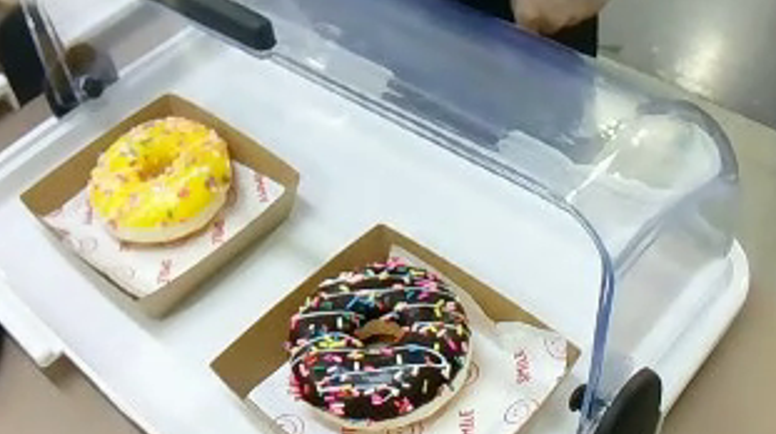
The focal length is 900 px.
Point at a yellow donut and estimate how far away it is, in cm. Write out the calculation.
Location: (160, 183)
Edges: (113, 230), (214, 130)
Size in the image = sqrt((214 - 113)^2 + (230 - 130)^2) = 142 px
True size ≈ 9.1 cm
Distance = focal length * true size / size in the image = 900 * 9.1 / 142 = 57.7 cm
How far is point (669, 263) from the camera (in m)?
0.359
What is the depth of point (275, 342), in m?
0.472
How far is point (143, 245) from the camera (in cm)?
54.4
